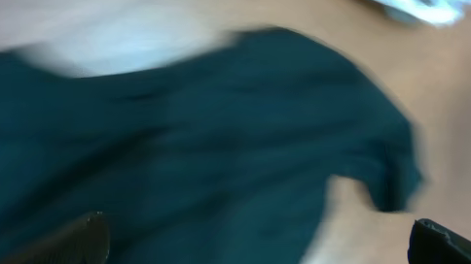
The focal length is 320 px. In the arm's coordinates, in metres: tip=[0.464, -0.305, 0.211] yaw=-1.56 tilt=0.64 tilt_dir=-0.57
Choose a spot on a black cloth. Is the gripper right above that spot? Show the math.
Black cloth: at (196, 147)
Going straight down, the gripper lands at: (173, 168)
Offset right in the image ≈ 0.020 m
Offset up in the image ≈ 0.020 m
Image right, in the arm's axes = (cos(yaw), sin(yaw)) = (cos(-1.56), sin(-1.56)) = (0.011, -1.000)
Image up, in the arm's axes = (-sin(yaw), cos(yaw)) = (1.000, 0.011)
Move = offset right * image right + offset up * image up = 0.020 * (0.011, -1.000) + 0.020 * (1.000, 0.011) = (0.020, -0.020) m
Target = tip + move = (0.464, -0.305) + (0.020, -0.020) = (0.484, -0.325) m
Distance to move = sqrt(0.020^2 + (-0.020)^2) = 0.028 m
Lined up (within 0.02 m)? 0.028 >= 0.02, so no
